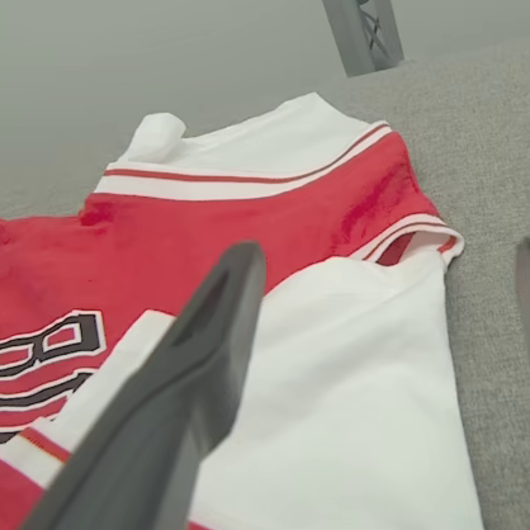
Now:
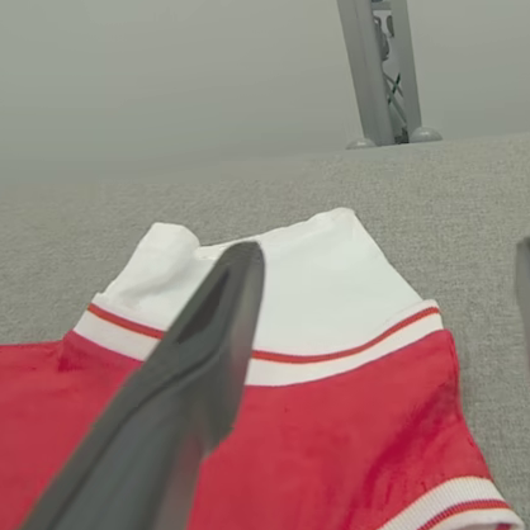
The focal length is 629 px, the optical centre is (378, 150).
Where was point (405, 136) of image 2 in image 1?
[386, 69]
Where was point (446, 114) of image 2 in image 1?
[425, 40]
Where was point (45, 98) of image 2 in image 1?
[23, 74]
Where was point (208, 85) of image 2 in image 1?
[185, 41]
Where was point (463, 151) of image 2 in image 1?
[439, 67]
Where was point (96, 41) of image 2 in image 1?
[65, 9]
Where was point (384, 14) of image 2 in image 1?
out of view
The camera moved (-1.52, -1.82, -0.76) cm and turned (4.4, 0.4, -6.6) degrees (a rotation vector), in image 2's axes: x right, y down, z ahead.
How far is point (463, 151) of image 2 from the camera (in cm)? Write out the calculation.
Match in image 1: (439, 67)
Lens distortion: small
Without the rotation = (439, 67) rotated by (-4.4, -0.4, 6.6) degrees = (440, 123)
Parallax in y = 123 − 151 = -28 px
Pixels from centre = 123 − 150 = -27 px
Depth = (focal length × move down − pixels from centre × move ahead) / parallax = (629 × (-1.82) − (-27) × (-0.76)) / (-28) = (-1144.78 − 20.52) / (-28) = -1165.3 / (-28) = 41.6 cm
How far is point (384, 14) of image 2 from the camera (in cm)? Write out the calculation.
Match in image 1: out of view, so can't triangulate
Depth ≈ 67.9 cm
